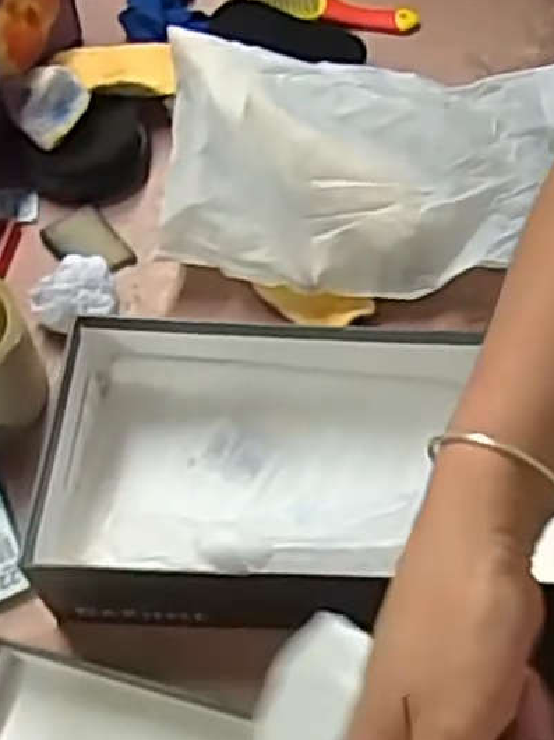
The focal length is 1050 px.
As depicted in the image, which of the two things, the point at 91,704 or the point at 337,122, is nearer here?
the point at 91,704

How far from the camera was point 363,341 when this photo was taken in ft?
2.056

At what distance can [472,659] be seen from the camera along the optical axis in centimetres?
33.2

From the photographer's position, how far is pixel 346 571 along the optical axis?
54.2cm

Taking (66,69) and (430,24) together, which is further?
(430,24)

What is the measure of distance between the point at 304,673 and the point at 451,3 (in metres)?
0.612

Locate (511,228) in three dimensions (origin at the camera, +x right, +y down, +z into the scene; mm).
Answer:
(156, -94, 684)

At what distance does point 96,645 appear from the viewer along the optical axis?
63.3cm

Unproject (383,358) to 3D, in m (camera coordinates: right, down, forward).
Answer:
(0.065, -0.007, 0.637)

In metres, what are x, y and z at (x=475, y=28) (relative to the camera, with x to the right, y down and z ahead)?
(0.168, -0.290, 0.868)

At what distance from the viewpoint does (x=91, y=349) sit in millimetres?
653

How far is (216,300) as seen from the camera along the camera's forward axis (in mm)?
737

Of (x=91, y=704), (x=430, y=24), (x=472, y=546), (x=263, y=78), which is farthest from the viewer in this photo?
(x=430, y=24)

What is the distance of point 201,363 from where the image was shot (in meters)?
0.664

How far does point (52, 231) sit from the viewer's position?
76.8 centimetres

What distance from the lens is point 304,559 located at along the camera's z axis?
1.752 feet

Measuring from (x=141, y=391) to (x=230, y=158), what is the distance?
165mm

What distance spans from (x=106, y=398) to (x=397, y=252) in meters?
0.210

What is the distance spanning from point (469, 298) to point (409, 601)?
1.302ft

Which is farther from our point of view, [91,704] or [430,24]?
[430,24]

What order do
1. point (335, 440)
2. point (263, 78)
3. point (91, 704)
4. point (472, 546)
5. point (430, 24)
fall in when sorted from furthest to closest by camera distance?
point (430, 24) → point (263, 78) → point (335, 440) → point (91, 704) → point (472, 546)

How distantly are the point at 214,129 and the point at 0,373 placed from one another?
21.3 cm

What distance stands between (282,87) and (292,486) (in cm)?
28.2
